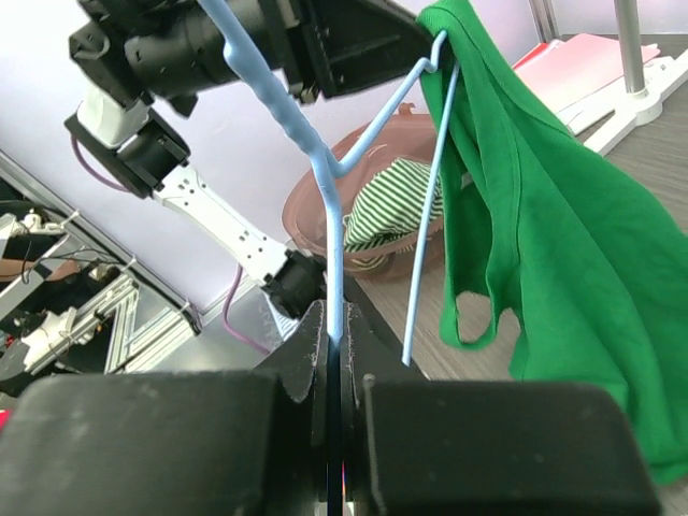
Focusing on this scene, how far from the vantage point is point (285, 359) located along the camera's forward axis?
8.9 centimetres

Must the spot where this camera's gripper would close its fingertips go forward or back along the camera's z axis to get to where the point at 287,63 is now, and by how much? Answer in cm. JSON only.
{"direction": "forward", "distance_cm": 10.8}

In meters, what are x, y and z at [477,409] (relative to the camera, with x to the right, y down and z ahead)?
(0.010, 0.012, 0.032)

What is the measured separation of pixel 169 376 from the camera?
0.112 ft

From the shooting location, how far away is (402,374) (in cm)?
9.2

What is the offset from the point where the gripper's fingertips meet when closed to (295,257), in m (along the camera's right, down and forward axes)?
(-0.070, -0.018, 0.460)

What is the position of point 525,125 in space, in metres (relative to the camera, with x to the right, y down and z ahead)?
(0.122, -0.090, 0.285)

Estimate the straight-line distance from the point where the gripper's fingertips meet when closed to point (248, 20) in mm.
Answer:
196

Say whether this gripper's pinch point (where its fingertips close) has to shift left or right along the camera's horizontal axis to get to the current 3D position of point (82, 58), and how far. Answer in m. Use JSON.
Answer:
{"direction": "left", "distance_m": 0.192}

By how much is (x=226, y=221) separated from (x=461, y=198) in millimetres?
357

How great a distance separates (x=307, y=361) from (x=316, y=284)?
52.8 centimetres

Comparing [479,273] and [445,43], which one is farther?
[479,273]

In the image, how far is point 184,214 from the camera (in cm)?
57.3

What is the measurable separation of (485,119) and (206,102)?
644mm

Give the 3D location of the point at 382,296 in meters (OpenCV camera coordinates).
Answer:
(0.059, 0.062, 0.677)

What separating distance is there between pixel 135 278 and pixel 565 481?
0.933m

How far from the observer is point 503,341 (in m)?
0.508

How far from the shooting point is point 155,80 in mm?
285

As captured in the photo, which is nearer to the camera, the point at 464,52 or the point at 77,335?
the point at 464,52

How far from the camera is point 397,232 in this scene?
63.3 cm

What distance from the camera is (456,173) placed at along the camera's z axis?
1.039ft

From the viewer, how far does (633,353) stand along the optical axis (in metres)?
0.315

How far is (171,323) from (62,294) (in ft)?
2.125

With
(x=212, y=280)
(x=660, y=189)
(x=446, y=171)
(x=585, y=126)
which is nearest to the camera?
(x=446, y=171)

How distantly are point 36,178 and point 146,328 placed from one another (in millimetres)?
466

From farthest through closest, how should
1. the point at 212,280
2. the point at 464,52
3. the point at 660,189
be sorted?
1. the point at 212,280
2. the point at 660,189
3. the point at 464,52

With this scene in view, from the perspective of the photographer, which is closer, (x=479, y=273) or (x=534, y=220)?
(x=534, y=220)
